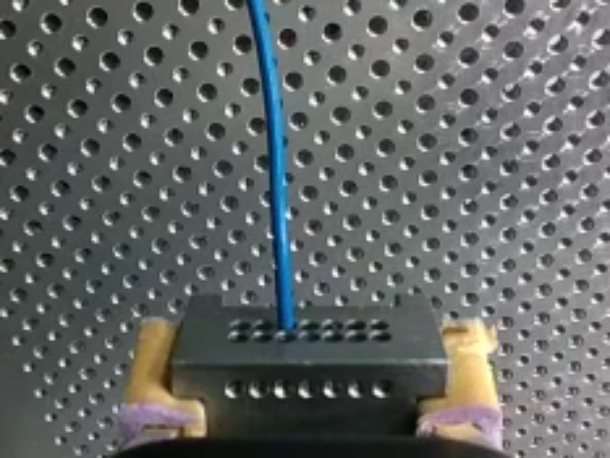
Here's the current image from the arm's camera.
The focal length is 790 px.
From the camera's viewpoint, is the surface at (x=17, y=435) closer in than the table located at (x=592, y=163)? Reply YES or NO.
NO.
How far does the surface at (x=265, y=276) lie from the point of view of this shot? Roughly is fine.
42 cm.
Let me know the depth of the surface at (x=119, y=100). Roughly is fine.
37 cm.
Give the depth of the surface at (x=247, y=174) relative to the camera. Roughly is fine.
39 cm.
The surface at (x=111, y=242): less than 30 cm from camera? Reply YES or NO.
NO.
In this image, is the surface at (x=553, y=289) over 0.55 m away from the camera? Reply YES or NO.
NO.
